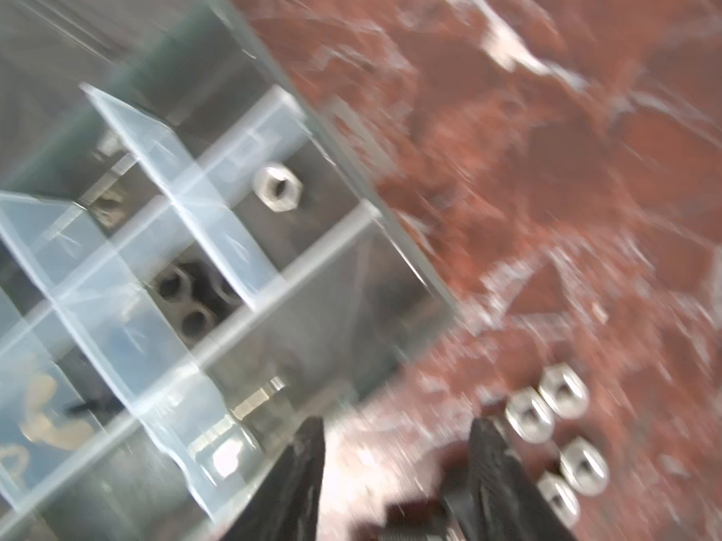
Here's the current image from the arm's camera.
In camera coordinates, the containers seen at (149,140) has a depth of 18 cm.
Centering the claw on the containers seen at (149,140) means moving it 12 cm left and 5 cm up.
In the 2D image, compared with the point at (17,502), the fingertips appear higher.
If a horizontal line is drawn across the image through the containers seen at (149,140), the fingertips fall below it.
